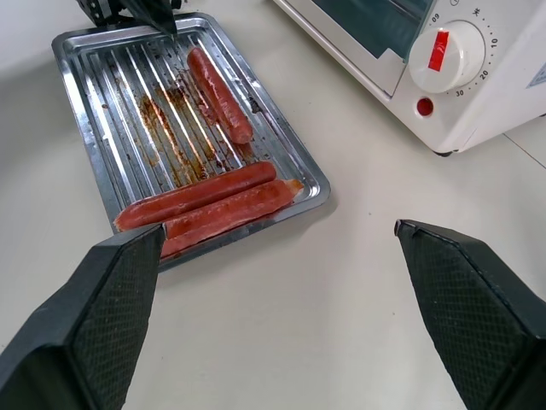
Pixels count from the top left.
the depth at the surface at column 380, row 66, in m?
0.263 meters
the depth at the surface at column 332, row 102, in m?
0.313 meters
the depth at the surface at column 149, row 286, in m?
0.087 meters
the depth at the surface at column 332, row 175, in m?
0.264 meters
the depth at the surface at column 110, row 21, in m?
0.299 meters
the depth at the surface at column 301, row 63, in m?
0.342 meters
